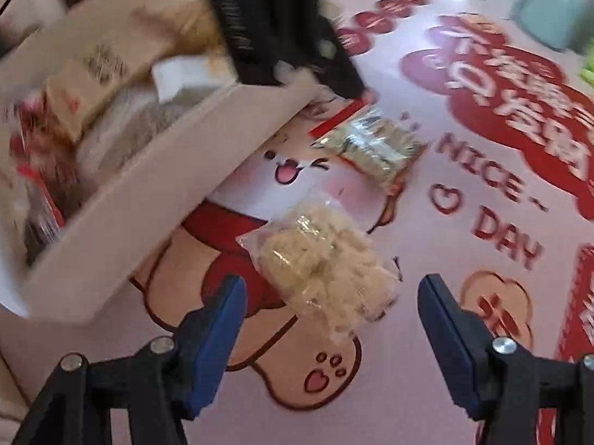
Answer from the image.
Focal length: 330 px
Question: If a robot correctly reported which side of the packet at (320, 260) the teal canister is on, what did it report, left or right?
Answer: right

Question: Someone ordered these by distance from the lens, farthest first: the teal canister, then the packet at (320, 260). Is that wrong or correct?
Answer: correct

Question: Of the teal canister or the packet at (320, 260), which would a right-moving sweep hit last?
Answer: the teal canister

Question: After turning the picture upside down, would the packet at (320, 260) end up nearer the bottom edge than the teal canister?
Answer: no

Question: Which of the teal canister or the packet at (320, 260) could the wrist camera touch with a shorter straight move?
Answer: the packet

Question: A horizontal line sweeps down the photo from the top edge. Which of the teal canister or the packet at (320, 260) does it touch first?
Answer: the teal canister

